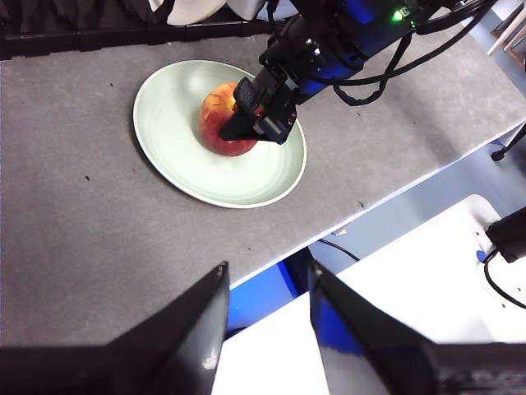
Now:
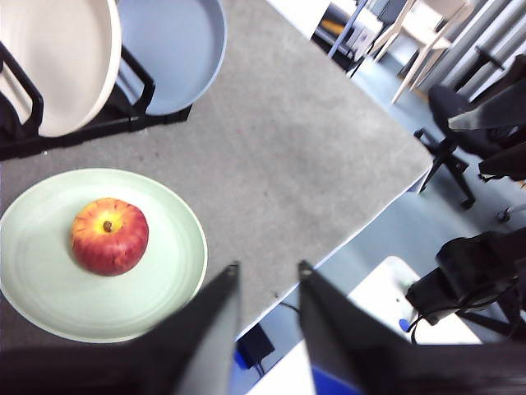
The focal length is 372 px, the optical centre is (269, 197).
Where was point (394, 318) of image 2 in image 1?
[472, 249]
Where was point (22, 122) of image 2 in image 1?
[154, 9]
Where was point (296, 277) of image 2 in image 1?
[381, 194]
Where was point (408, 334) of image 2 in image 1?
[483, 266]
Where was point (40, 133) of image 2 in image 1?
[168, 22]
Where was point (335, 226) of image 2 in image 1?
[424, 156]
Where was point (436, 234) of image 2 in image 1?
[507, 205]
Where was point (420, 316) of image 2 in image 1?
[498, 251]
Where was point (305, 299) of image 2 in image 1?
on the gripper
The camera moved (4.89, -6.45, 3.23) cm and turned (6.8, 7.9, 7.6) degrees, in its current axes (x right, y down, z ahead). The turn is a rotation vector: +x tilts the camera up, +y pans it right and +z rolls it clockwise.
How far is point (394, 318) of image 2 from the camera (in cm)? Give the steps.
In image 1: (472, 249)
Lens distortion: small
Corrected for the turn = (472, 249) rotated by (-6.8, -7.9, -7.6) degrees = (420, 267)
Disparity in y = 267 − 318 = -51 px
Pixels from centre = 267 − 197 = 70 px
Depth = (focal length × move down − pixels from centre × move ahead) / disparity = (372 × (-6.45) − 70 × 3.23) / (-51) = (-2399.4 − 226.1) / (-51) = -2625.5 / (-51) = 51.5 cm
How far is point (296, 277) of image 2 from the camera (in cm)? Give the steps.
In image 1: (381, 194)
Lens distortion: small
Corrected for the turn = (381, 194) rotated by (-6.8, -7.9, -7.6) degrees = (329, 227)
Disparity in y = 227 − 277 = -50 px
Pixels from centre = 227 − 197 = 30 px
Depth = (focal length × move down − pixels from centre × move ahead) / disparity = (372 × (-6.45) − 30 × 3.23) / (-50) = (-2399.4 − 96.9) / (-50) = -2496.3 / (-50) = 49.9 cm
